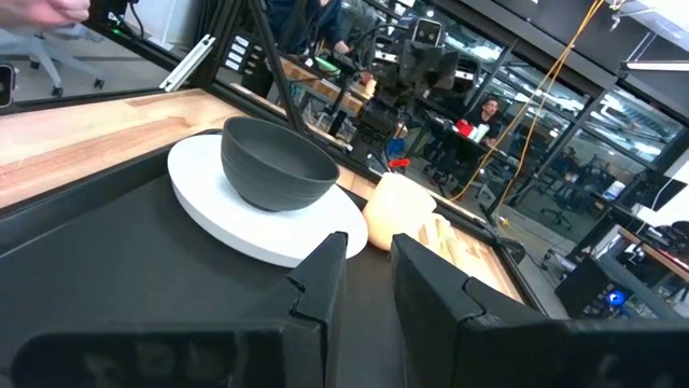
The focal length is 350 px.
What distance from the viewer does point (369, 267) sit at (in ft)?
1.49

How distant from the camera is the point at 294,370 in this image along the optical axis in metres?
0.04

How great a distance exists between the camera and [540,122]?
14.685ft

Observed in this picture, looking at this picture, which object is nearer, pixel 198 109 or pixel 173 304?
pixel 173 304

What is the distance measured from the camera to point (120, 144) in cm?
41.4

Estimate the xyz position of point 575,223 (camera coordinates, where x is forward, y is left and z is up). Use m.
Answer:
(4.624, -3.112, -0.400)

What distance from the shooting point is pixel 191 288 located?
11.30 inches

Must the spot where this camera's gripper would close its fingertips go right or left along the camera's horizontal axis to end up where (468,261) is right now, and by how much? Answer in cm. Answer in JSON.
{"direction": "right", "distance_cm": 22.5}

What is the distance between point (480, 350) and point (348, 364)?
0.28 meters

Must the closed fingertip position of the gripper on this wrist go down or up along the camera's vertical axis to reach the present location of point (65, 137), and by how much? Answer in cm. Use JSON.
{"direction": "up", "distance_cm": 7.9}

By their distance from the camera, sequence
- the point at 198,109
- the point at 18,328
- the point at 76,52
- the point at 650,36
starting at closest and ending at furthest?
the point at 18,328, the point at 198,109, the point at 76,52, the point at 650,36

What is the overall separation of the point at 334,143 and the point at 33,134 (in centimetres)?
53.2

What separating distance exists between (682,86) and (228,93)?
557.6 centimetres

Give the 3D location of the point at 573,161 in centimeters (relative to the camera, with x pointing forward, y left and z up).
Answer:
(453.2, -302.1, 42.4)

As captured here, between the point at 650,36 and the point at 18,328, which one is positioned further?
the point at 650,36

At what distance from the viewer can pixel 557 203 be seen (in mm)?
4665

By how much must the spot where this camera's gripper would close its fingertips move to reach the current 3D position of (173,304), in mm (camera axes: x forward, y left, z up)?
(157, 139, -66)

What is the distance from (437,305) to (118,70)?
341.6 cm

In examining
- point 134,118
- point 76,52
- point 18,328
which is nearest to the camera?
point 18,328

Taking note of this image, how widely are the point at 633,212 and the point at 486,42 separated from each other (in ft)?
8.28

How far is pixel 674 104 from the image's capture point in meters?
4.21

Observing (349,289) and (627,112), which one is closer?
(349,289)

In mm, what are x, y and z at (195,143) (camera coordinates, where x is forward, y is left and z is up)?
(448, 188, 64)

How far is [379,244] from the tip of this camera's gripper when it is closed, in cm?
39.7

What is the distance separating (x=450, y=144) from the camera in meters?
4.53

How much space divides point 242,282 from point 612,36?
5.38 m

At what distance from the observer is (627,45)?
4.11 m
